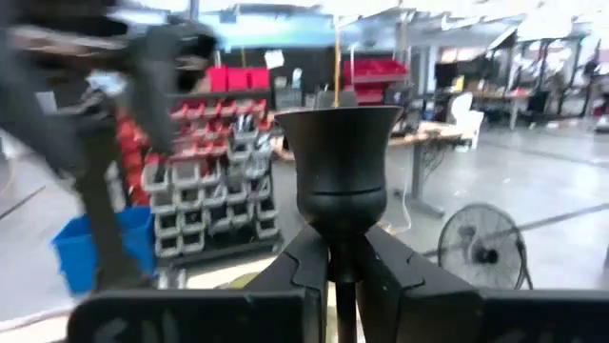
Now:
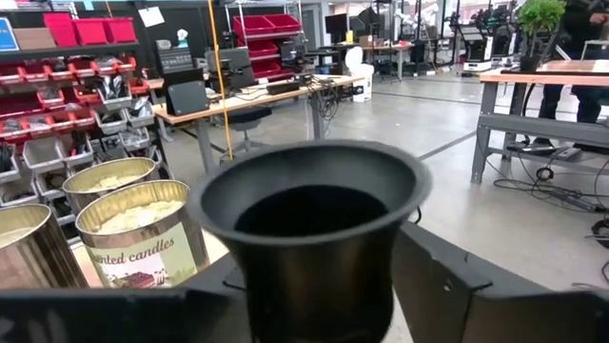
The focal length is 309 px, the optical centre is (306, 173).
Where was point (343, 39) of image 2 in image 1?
[451, 84]
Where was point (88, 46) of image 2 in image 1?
[233, 92]
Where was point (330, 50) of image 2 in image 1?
[436, 95]
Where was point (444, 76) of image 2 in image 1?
[571, 131]
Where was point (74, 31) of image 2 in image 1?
[226, 81]
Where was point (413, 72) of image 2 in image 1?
[529, 122]
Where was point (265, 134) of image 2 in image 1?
hidden
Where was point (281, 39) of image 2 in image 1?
[387, 83]
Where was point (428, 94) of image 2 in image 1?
[549, 150]
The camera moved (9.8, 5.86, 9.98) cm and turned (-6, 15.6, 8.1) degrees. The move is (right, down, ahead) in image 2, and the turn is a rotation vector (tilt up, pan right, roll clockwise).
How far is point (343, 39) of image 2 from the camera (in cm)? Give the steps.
In image 1: (451, 84)
Lens distortion: small
With the camera's turn undone = (451, 84) rotated by (6, -15.6, -8.1) degrees = (346, 43)
Disparity in y = 43 - 39 = 4 px, too small to triangulate
Depth by eye: about 547.0 cm
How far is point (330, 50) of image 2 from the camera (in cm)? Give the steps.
In image 1: (436, 95)
Lens distortion: small
With the camera's turn undone = (436, 95) rotated by (6, -15.6, -8.1) degrees = (334, 55)
Disparity in y = 55 - 50 = 5 px, too small to triangulate
Depth by eye: about 521.3 cm
